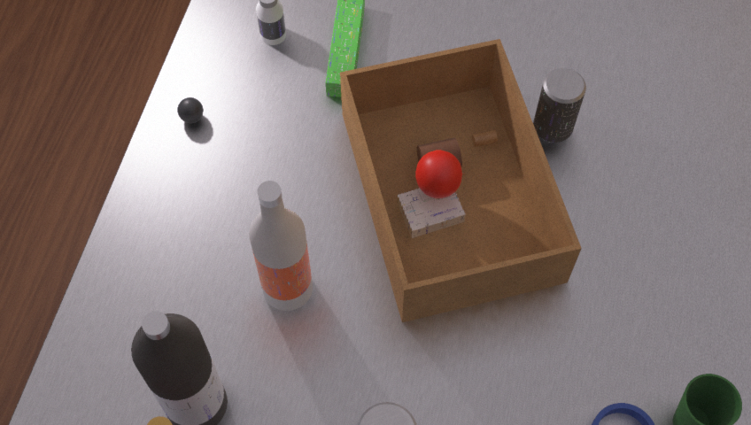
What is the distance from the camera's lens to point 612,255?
156.6 centimetres

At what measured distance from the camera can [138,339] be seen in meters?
1.226

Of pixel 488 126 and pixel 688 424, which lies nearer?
pixel 688 424

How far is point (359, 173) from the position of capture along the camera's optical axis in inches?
64.33

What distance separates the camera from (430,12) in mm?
1785

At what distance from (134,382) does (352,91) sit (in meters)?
0.559

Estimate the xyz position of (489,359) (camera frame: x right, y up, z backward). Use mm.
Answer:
(166, -215, -1487)

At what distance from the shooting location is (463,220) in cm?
158.2

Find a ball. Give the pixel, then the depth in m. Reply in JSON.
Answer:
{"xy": [189, 110], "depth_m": 1.644}

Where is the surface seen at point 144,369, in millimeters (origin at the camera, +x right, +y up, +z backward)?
(-278, -190, -1228)

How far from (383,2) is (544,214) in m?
0.507

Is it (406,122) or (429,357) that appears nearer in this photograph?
(429,357)

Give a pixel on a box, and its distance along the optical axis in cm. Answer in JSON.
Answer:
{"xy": [344, 42], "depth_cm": 170.8}

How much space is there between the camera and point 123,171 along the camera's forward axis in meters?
1.636

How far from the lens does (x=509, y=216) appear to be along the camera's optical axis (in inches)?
62.75

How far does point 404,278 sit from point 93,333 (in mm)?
474

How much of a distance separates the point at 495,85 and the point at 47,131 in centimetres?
126.4

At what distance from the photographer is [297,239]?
1.359 m
